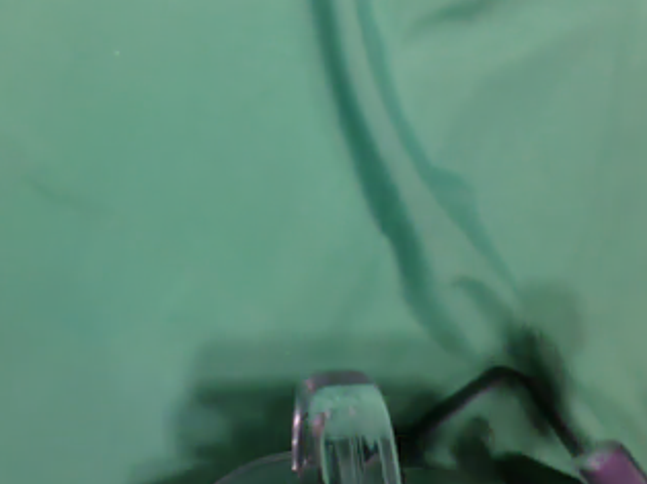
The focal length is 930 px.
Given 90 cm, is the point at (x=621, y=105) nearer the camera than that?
Yes.
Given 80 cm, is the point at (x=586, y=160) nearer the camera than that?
Yes.
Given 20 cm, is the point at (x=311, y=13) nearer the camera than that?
No.
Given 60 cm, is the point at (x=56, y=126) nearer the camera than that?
Yes.
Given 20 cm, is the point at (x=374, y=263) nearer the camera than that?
No.
